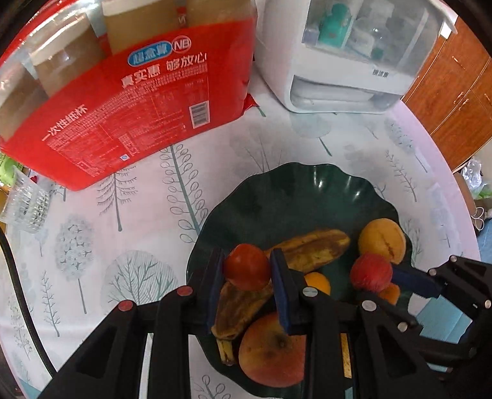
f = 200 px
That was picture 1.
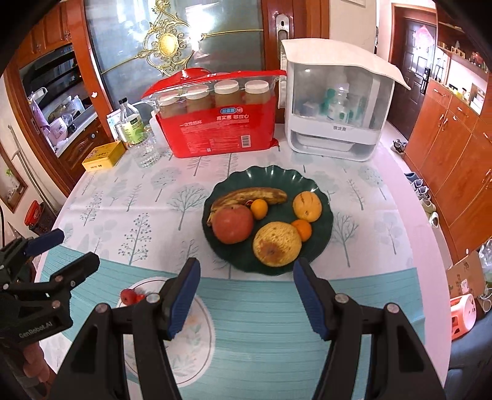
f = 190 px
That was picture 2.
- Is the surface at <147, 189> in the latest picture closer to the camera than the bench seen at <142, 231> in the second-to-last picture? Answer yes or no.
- no
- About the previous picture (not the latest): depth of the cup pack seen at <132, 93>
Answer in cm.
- 12.7 cm
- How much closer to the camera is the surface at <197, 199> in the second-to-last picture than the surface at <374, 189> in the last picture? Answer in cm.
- 17.6 cm
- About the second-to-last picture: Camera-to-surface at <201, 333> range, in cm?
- 6.4 cm
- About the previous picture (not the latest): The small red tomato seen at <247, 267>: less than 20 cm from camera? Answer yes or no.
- yes
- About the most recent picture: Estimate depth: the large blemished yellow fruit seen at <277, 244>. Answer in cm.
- 24.9 cm
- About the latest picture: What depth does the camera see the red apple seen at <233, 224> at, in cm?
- 28.7 cm
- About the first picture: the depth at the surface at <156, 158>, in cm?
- 21.9 cm
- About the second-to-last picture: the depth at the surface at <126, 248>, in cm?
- 17.5 cm
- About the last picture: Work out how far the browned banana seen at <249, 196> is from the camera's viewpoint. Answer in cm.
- 34.2 cm
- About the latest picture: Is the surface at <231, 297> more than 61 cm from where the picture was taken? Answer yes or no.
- no
